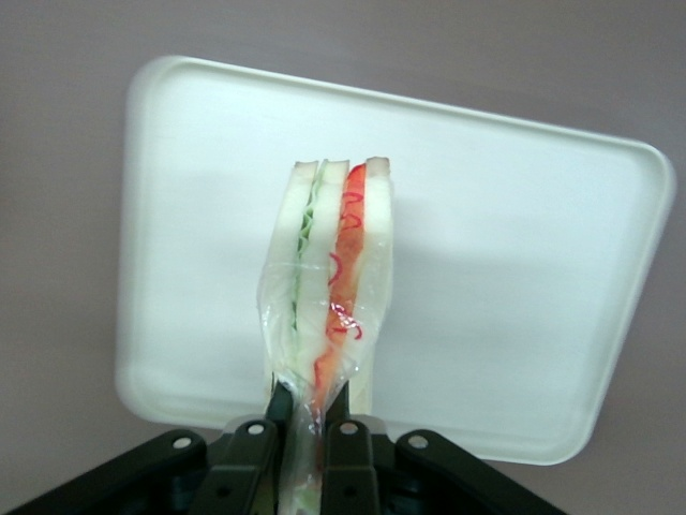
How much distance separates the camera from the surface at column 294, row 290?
14.5 centimeters
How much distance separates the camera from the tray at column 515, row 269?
31.5 centimeters
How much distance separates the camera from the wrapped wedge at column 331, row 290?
14.4 centimeters
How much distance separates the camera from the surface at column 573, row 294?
32.1 centimeters
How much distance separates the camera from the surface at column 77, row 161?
28.9 centimeters
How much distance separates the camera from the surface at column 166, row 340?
32.0 centimeters
